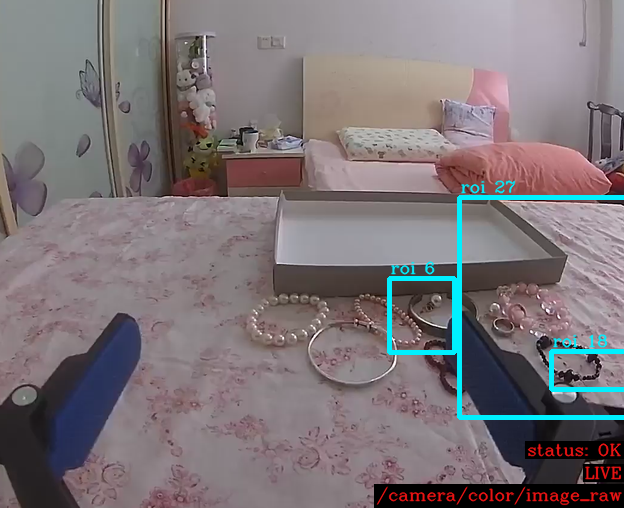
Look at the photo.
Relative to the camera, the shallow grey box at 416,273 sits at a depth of 0.3 m.
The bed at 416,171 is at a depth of 1.8 m.
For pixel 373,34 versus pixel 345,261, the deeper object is pixel 373,34.
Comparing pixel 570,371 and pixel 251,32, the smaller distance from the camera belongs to pixel 570,371.
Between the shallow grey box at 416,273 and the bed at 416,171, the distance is 1.6 m.
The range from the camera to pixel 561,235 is 0.5 m.
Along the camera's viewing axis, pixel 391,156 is 1.9 m out.
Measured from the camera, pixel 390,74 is 2.1 m away.
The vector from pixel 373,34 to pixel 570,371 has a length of 2.4 m.
